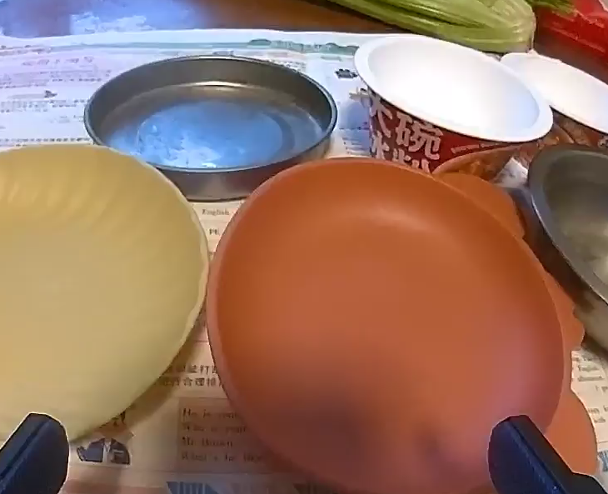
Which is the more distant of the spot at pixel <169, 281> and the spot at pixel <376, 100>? the spot at pixel <376, 100>
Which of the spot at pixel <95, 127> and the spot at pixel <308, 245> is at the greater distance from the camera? the spot at pixel <95, 127>
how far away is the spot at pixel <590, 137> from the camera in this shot 26.1 cm
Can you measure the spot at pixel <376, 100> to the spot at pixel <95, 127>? 15.1 cm
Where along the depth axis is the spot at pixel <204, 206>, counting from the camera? 23.9 cm
